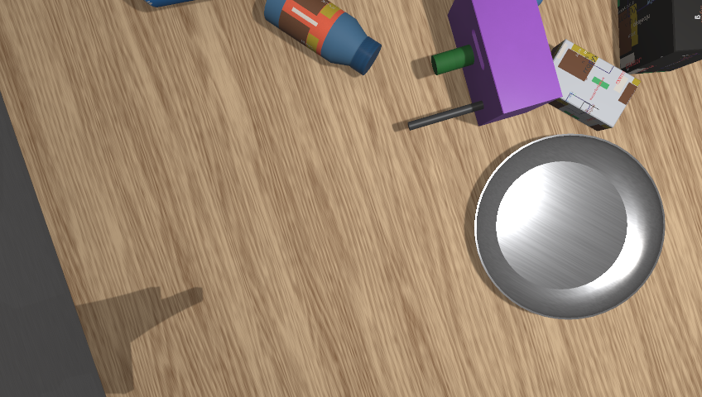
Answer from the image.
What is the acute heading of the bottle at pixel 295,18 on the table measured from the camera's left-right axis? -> 33°.
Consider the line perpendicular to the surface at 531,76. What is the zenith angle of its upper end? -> 0°.
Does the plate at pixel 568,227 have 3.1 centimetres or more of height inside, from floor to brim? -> No.
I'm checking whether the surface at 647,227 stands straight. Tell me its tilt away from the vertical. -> 61°.
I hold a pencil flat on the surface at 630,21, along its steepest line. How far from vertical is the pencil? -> 0°.
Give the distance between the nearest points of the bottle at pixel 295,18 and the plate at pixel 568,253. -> 14.2 centimetres.
